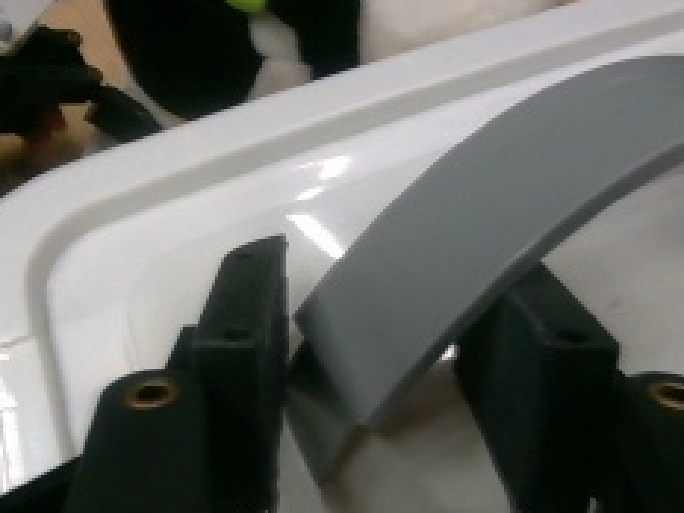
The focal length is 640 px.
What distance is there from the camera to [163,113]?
32.6 cm

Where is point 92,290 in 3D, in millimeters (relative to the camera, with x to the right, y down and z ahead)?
(-56, 8, 142)

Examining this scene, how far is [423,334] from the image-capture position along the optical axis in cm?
8.3

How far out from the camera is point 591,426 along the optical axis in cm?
7.5

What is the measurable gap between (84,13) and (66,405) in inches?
16.47

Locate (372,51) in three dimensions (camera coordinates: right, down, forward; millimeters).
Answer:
(14, -91, 287)

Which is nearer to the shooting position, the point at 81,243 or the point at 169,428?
the point at 169,428

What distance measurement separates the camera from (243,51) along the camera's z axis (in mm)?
286

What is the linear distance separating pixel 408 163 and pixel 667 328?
0.244 ft

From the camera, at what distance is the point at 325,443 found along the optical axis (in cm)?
9.6

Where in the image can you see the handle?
[573,163]

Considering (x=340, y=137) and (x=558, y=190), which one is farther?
(x=340, y=137)

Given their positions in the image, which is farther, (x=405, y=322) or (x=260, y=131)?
(x=260, y=131)

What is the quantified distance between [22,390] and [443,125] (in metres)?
0.121

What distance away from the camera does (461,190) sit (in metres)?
0.089

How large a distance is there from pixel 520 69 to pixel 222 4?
5.79 inches

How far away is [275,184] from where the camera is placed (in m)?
0.164

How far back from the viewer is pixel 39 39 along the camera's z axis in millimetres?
298
